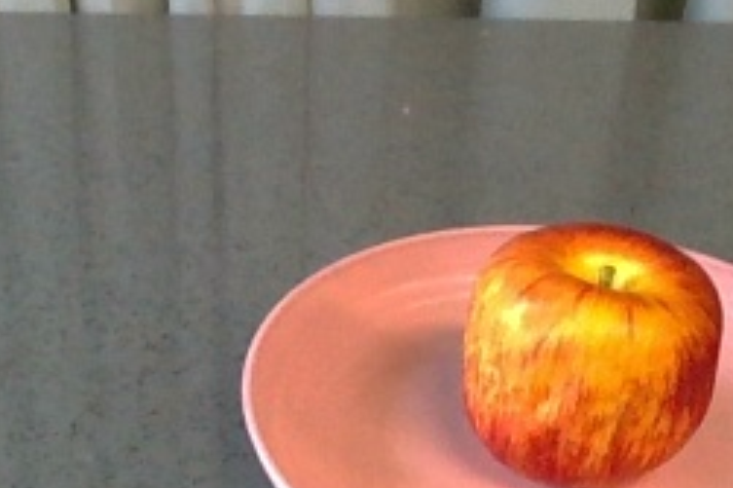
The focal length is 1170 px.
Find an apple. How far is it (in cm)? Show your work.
Position in the image: (594, 319)
Opposite edges: (466, 337), (714, 378)
Span in pixels = √((714 - 466)² + (378 - 337)²) = 251 px
Physical span ≈ 6.5 cm
Distance = focal length × physical span / span in pixels = 1170 × 6.5 / 251 = 30.3 cm
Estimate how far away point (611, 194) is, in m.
0.513
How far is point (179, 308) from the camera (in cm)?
42.1
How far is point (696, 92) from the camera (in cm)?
62.1
